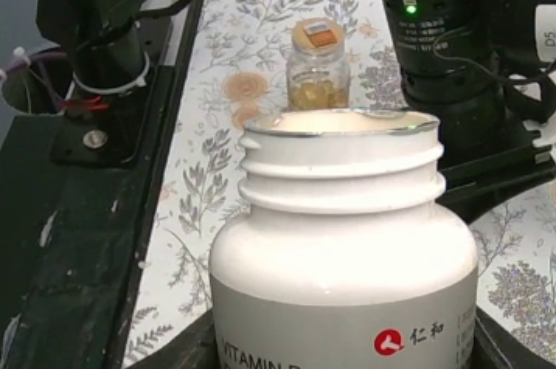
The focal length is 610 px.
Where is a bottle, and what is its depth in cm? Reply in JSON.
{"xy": [344, 281], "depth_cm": 9.4}
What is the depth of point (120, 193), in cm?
48.2
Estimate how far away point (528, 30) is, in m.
0.283
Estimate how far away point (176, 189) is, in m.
0.482
